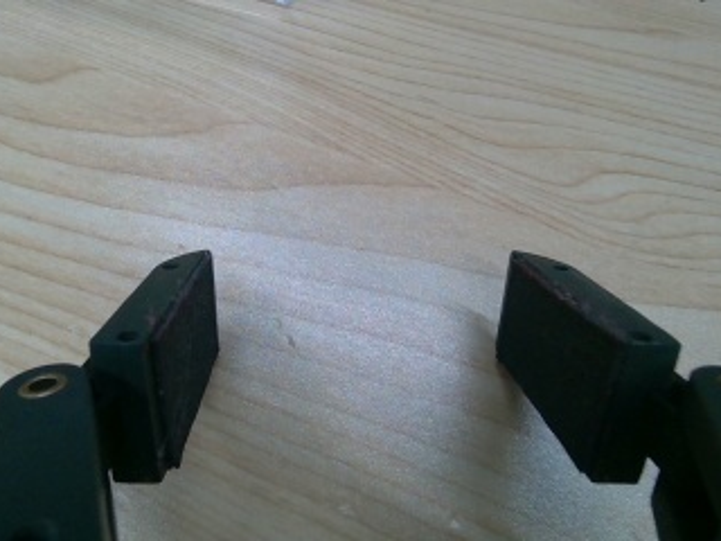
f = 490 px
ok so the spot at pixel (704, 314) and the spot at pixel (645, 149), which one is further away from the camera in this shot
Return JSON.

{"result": "spot at pixel (645, 149)"}

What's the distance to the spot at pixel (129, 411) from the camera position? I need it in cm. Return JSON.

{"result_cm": 6.4}

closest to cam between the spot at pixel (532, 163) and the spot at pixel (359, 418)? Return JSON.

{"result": "spot at pixel (359, 418)"}

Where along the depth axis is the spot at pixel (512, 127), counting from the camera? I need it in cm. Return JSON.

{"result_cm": 14.5}

